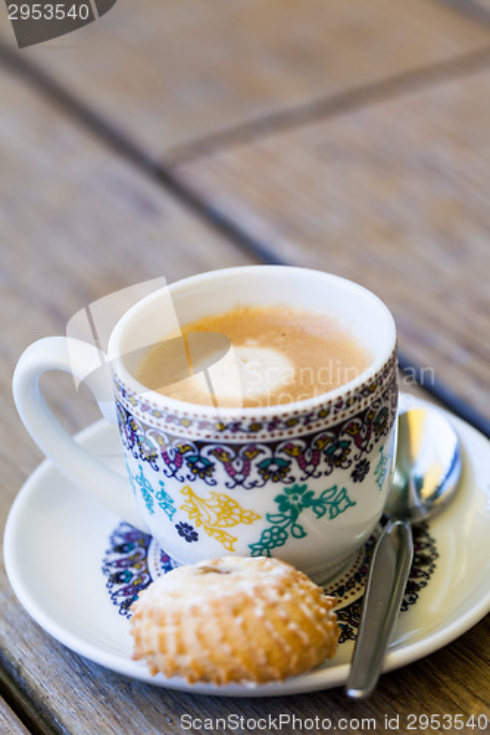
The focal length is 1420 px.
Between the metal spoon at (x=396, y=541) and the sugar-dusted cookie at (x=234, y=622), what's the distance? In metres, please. 0.064 m
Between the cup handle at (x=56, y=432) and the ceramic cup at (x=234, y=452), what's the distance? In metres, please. 0.056 m
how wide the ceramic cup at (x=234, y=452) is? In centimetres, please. 6.2 cm
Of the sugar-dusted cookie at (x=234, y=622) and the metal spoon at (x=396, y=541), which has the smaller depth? The sugar-dusted cookie
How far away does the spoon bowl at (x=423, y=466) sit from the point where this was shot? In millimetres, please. 350 mm
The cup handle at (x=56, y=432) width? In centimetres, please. 2.0 cm
